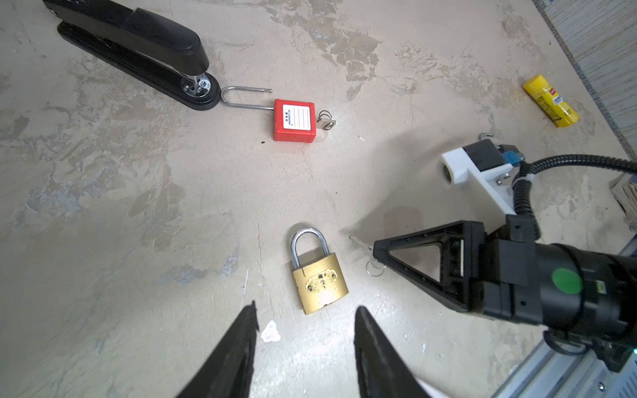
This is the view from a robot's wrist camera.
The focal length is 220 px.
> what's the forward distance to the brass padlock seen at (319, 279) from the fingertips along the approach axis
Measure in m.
0.094 meters or so.
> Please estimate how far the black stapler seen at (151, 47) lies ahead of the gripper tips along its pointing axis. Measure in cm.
Approx. 16.0 centimeters.
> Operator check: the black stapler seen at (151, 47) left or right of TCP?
Left, judging by the image.
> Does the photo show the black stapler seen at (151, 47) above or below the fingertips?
In the photo, the black stapler seen at (151, 47) is above the fingertips.
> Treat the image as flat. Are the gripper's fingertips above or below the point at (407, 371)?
In the image, the gripper's fingertips are above the point at (407, 371).
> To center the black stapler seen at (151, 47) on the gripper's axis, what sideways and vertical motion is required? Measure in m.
Aligning the claw with the black stapler seen at (151, 47) in gripper coordinates takes 0.127 meters to the left and 0.106 meters up.
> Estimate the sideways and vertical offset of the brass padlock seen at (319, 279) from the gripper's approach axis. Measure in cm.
Go 1.5 centimeters to the right and 7.8 centimeters down.
